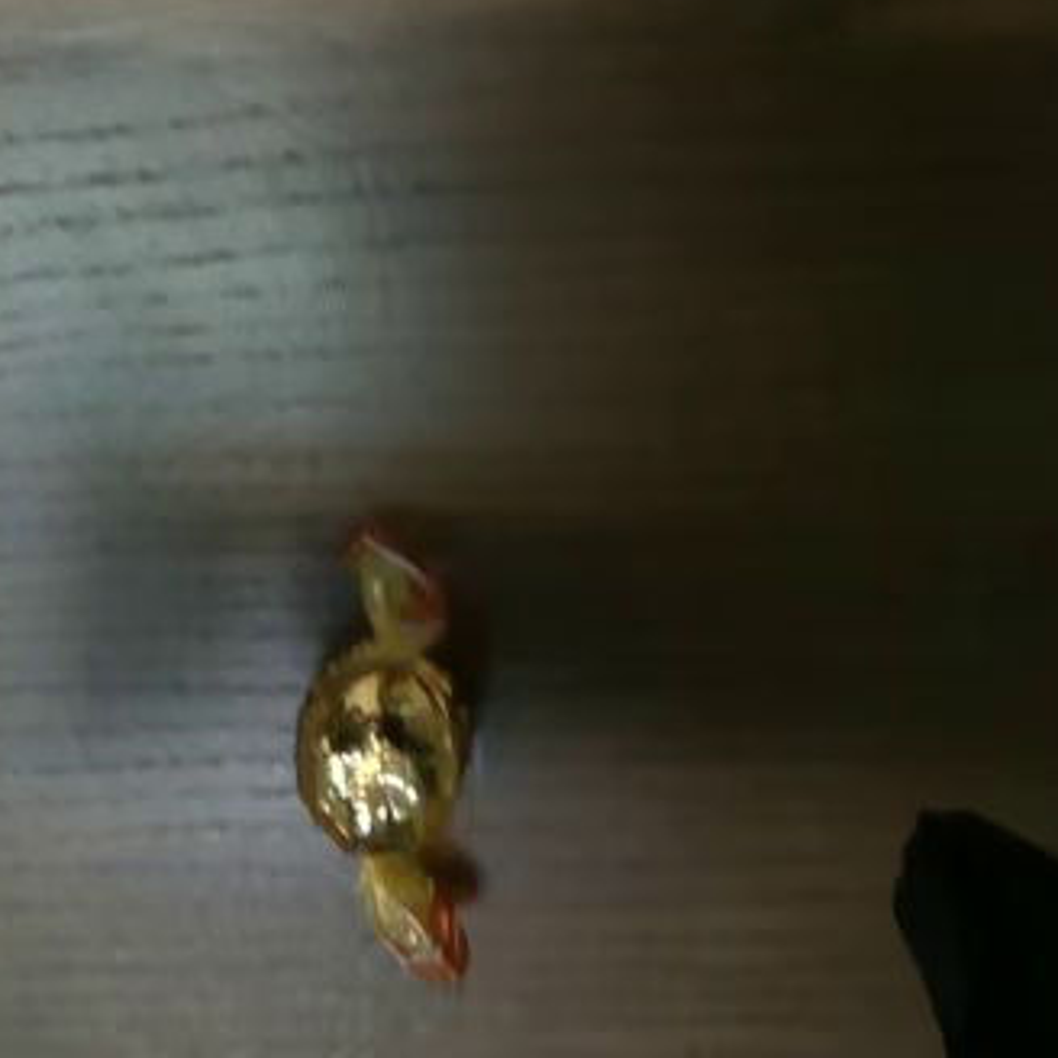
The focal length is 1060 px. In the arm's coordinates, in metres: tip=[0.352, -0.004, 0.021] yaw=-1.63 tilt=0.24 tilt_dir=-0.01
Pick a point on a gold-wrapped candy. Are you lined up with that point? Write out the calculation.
Gold-wrapped candy: pixel (385, 720)
Spot straight below the gripper: (427, 702)
Error right in the image: about -0.005 m
Error up in the image: about -0.002 m
Image right, in the arm's axes = (cos(yaw), sin(yaw)) = (cos(-1.63), sin(-1.63)) = (-0.059, -0.998)
Image up, in the arm's axes = (-sin(yaw), cos(yaw)) = (0.998, -0.059)
Move = error right * image right + error up * image up = -0.005 * (-0.059, -0.998) + (-0.002) * (0.998, -0.059) = (-0.002, 0.005) m
Goal = tip + move = (0.352, -0.004) + (-0.002, 0.005) = (0.350, 0.001) m
Distance to move = sqrt((-0.002)^2 + 0.005^2) = 0.005 m
Lined up (within 0.02 m)? 0.005 < 0.02, so yes
